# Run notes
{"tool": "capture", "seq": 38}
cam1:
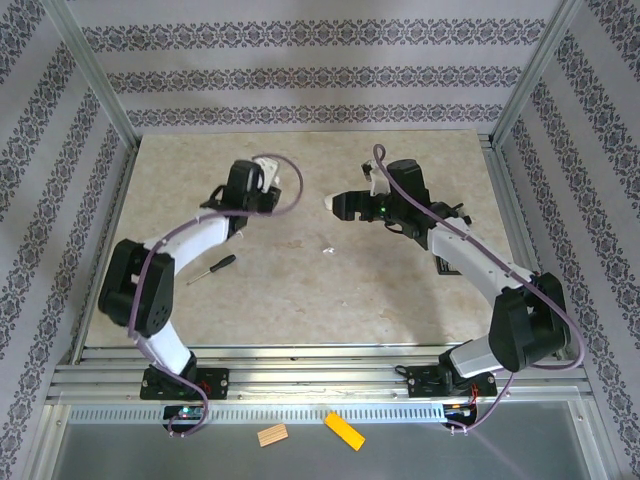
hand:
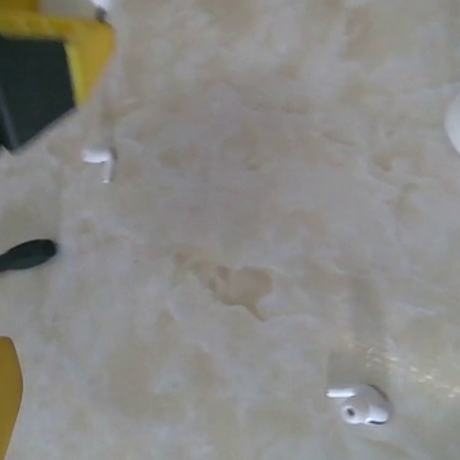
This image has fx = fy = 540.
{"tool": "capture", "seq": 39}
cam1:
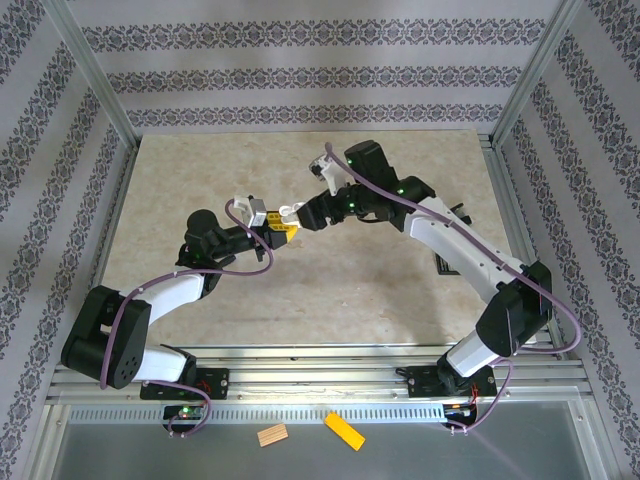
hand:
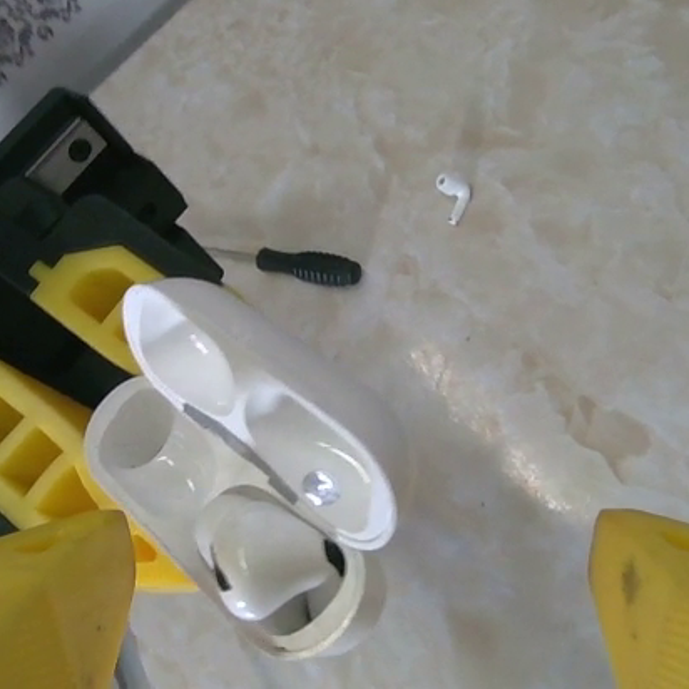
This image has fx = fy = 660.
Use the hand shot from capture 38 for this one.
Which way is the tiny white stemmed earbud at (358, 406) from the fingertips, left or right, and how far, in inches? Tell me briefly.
Looks like 2.1in to the right.
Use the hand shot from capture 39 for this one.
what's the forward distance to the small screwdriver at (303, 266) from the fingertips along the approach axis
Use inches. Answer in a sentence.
It's 12.2in.
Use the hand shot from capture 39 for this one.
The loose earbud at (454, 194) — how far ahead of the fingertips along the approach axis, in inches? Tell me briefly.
12.6in ahead.
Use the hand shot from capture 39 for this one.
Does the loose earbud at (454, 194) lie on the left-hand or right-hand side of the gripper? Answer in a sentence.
I'd say right.
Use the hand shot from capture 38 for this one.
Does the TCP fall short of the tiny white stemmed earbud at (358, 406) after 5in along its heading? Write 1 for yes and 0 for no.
0
